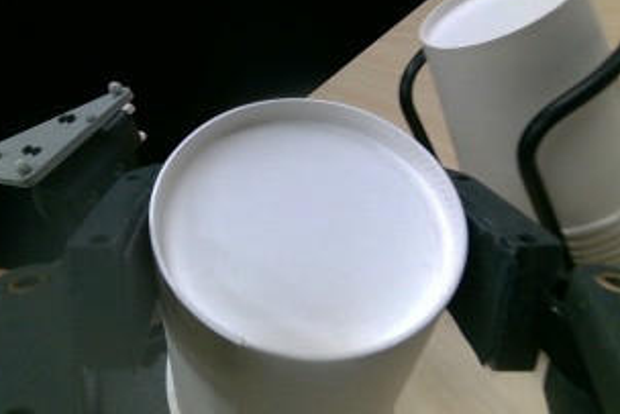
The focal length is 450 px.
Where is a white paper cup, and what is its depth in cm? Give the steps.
Pixel: (311, 235)
Edges: (156, 255), (463, 255)
Apparent size = 463 − 156 = 307 px
Physical size ≈ 5.2 cm
Distance from the camera = focal length × physical size / apparent size = 450 × 5.2 / 307 = 7.6 cm
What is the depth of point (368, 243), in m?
0.080
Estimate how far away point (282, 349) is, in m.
0.066
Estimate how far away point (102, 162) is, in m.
0.213
